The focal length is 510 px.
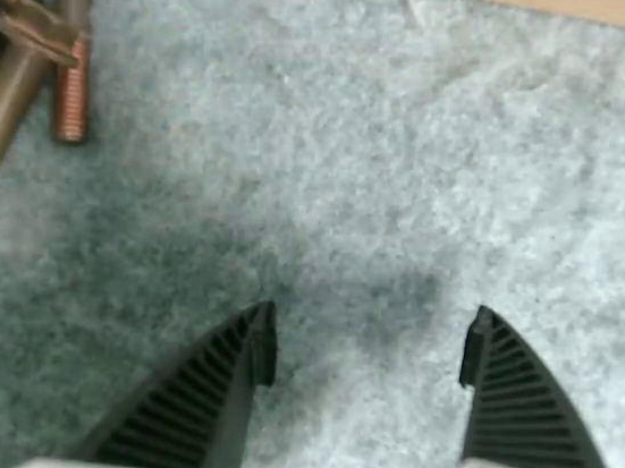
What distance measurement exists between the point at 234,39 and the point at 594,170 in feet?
0.336

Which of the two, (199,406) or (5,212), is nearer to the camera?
(199,406)

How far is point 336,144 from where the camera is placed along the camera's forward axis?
13.6 centimetres

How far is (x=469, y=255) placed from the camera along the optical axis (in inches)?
5.16

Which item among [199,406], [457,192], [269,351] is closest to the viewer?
[199,406]

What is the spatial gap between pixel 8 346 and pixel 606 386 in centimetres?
14.9

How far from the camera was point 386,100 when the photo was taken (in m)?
0.137

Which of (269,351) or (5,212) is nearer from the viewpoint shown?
(269,351)

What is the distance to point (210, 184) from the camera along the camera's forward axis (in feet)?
0.442

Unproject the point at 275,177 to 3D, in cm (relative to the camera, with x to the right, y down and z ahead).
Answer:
(-1.0, -1.5, 13.5)

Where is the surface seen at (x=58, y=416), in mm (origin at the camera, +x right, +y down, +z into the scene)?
(-63, 45, 128)

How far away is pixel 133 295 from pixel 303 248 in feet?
0.147

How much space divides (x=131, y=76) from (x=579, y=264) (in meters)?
0.128

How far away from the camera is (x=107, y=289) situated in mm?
131

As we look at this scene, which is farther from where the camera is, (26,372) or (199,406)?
(26,372)

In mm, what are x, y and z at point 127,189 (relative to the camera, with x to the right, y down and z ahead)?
(-49, -12, 135)

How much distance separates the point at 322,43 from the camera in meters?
0.139

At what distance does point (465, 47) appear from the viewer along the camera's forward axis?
0.139 m

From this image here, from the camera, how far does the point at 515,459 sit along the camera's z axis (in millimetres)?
79

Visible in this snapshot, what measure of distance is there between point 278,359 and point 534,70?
4.04 inches

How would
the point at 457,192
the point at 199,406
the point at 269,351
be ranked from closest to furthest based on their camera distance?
the point at 199,406 → the point at 269,351 → the point at 457,192

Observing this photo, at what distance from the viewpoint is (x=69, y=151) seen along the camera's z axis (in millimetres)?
136

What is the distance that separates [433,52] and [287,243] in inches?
2.58
